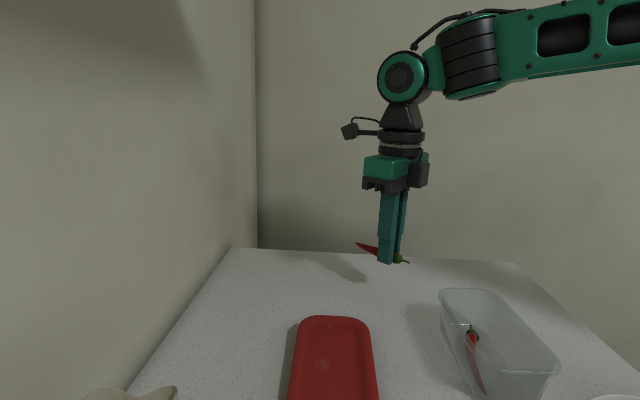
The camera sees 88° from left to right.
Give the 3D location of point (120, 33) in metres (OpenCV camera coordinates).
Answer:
(-0.199, -0.166, 0.329)

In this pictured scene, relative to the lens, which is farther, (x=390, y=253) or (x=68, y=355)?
(x=390, y=253)

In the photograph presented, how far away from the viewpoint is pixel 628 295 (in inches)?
39.88

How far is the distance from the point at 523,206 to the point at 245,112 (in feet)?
2.674

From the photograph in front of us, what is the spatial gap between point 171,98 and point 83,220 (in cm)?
21.2

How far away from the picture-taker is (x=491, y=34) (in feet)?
1.267

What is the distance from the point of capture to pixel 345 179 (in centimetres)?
95.2

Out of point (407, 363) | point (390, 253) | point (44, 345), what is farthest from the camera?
point (390, 253)

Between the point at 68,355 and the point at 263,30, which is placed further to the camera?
the point at 263,30

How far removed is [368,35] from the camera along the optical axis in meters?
0.847

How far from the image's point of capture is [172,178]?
1.483ft

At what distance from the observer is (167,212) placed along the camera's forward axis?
17.43 inches

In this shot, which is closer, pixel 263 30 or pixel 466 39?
pixel 466 39

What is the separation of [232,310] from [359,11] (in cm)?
75.9

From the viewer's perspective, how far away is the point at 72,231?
0.280 m

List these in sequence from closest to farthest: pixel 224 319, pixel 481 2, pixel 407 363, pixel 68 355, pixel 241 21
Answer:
pixel 68 355 < pixel 407 363 < pixel 224 319 < pixel 241 21 < pixel 481 2

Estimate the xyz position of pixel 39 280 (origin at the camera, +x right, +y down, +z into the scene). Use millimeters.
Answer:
(-212, 61, 250)

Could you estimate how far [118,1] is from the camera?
324 millimetres

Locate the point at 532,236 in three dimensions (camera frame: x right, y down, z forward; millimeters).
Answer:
(627, 108, 975)

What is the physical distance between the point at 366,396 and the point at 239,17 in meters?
0.745

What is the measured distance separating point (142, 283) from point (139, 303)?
2.3cm

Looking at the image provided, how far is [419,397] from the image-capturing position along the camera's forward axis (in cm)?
37.3

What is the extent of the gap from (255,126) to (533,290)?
2.456ft
